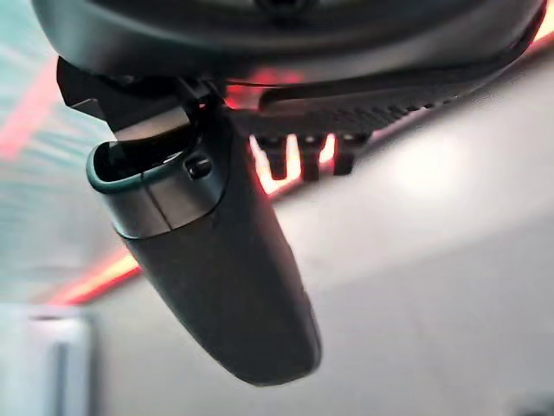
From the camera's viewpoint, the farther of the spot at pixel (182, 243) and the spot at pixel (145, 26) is the spot at pixel (182, 243).
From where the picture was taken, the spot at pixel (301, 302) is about 0.076 meters away.
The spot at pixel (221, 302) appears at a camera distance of 0.068 meters.
